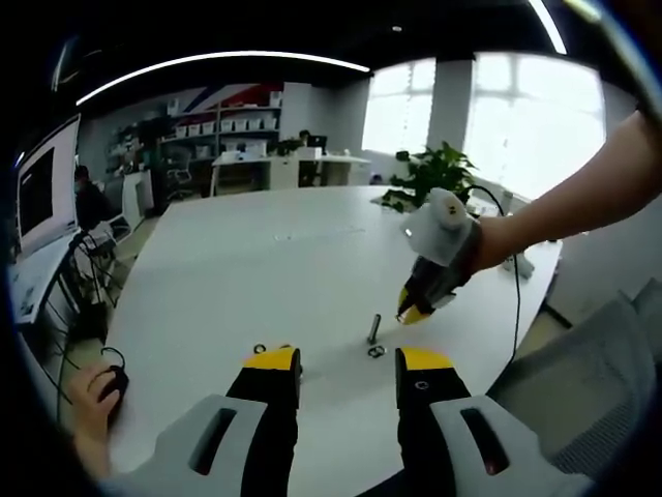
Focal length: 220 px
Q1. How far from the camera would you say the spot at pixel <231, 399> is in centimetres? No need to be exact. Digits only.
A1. 6

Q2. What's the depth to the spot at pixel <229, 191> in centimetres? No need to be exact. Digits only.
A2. 361

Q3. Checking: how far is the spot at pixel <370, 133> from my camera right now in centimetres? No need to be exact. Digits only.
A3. 400

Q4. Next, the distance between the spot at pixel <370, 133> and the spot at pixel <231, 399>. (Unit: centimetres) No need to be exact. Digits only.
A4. 468

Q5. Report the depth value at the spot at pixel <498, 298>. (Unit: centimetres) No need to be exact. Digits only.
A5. 45

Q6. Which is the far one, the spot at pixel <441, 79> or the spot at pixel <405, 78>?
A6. spot at pixel <405, 78>

